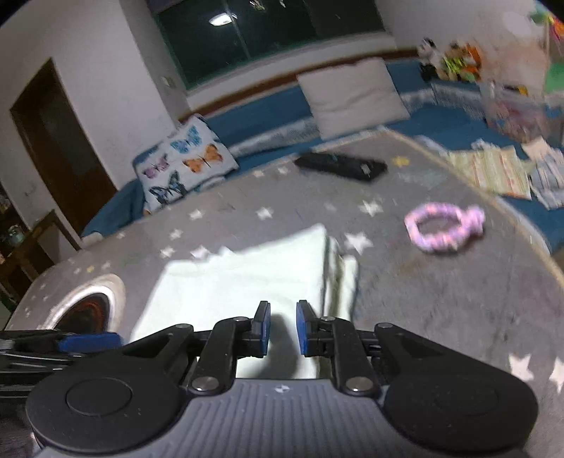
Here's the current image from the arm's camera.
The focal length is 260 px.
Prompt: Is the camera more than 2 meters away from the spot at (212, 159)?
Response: no

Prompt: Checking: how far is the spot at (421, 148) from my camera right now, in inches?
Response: Looks like 13 inches.

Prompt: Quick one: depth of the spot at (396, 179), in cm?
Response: I'd estimate 30 centimeters.

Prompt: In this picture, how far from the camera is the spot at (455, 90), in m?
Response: Its depth is about 1.12 meters.

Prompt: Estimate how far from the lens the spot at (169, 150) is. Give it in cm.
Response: Somewhere near 153 centimeters.

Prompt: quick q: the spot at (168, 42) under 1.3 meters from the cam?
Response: no

